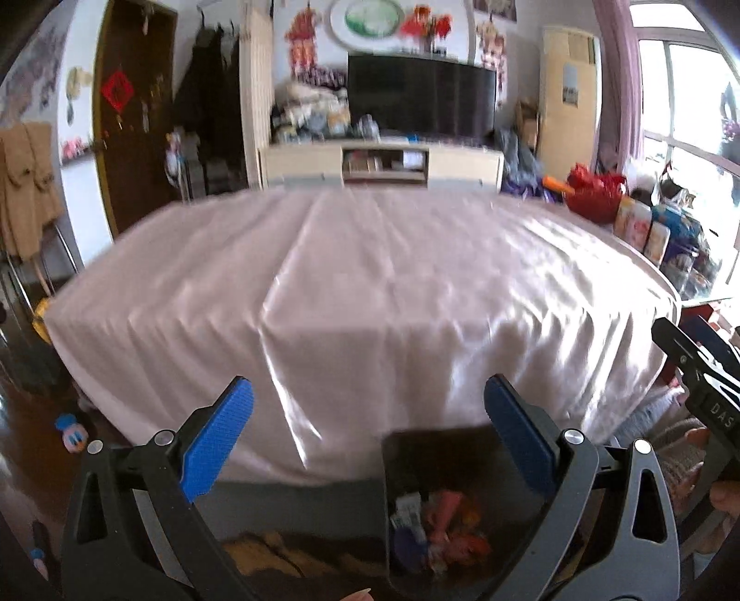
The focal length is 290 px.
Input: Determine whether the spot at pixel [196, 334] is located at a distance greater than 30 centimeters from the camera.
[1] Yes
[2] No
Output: 2
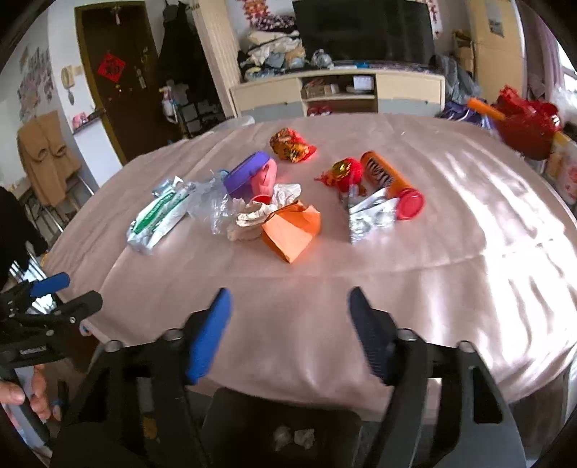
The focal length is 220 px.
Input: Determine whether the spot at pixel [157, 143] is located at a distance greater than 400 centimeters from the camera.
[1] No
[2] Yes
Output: 1
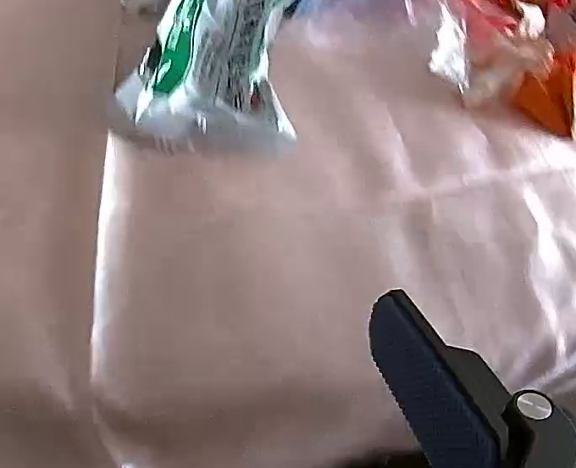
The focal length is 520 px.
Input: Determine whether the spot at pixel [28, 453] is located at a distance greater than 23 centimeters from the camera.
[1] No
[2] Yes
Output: 1
